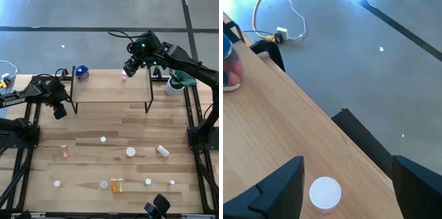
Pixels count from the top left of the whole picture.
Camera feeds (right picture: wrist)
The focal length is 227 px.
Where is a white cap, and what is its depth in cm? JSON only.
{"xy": [325, 193], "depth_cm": 18.5}
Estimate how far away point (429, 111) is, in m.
1.44
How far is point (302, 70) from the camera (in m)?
1.59
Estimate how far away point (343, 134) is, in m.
0.28
